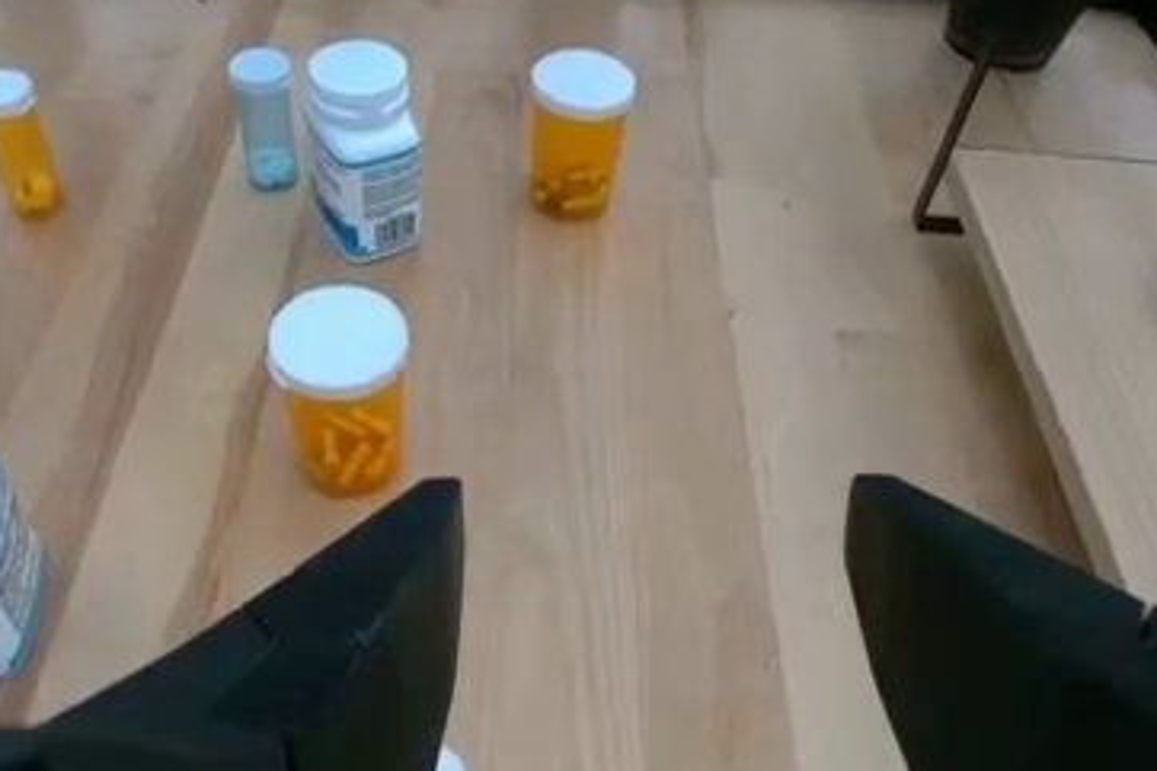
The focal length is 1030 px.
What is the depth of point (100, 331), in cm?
41.4
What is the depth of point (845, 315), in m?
0.455
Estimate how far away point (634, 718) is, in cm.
32.3
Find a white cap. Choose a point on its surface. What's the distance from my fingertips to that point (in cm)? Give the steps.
Where the fingertips would meet: pixel (653, 512), depth ≈ 10.9 cm
White cap: pixel (340, 327), depth ≈ 33.6 cm
Ahead = object depth - fingertip depth = 33.6 - 10.9 = 22.7 cm
Right of the fingertips ≈ -8.0 cm
Down from the fingertips ≈ -2.1 cm
Straight-line distance = √(ahead² + right² + down²) = √(22.7² + (-8.0)² + (-2.1)²) = 24.2 cm
